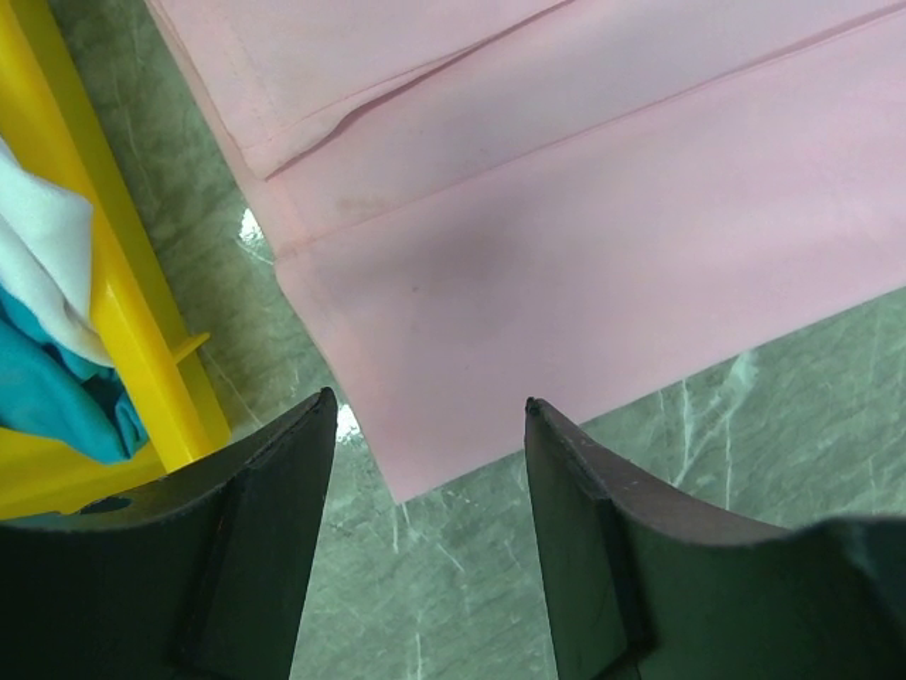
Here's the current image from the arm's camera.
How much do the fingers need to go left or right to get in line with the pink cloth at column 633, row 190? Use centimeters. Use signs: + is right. +7.7
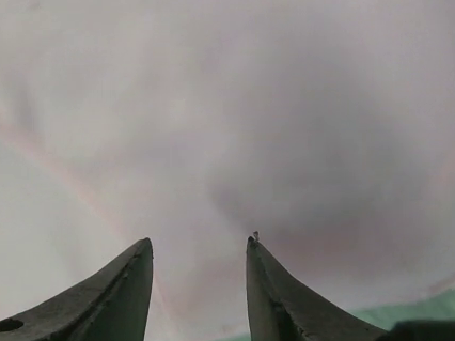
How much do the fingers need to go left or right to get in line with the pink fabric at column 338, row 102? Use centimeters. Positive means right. +5.6
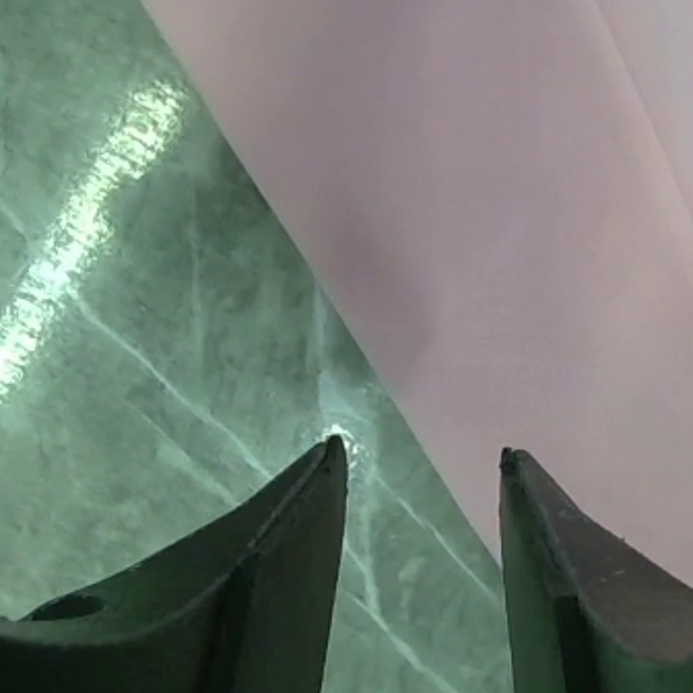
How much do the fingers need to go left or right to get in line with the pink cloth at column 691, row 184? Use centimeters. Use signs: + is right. +6.7
